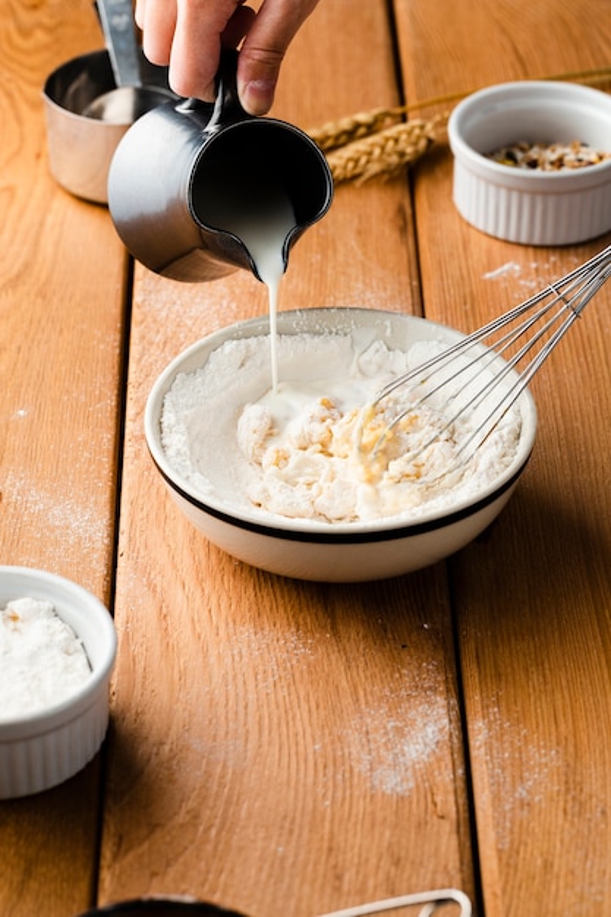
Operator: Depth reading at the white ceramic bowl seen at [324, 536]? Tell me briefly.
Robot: Maybe 33.5 inches.
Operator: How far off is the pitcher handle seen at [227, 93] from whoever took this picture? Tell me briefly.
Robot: 35.8 inches, roughly.
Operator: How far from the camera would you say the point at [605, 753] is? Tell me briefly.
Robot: About 33.0 inches from the camera.
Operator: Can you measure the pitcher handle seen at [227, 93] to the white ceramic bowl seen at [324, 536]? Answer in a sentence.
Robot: My estimate is 8.2 inches.
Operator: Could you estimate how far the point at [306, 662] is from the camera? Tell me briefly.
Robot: About 34.5 inches.
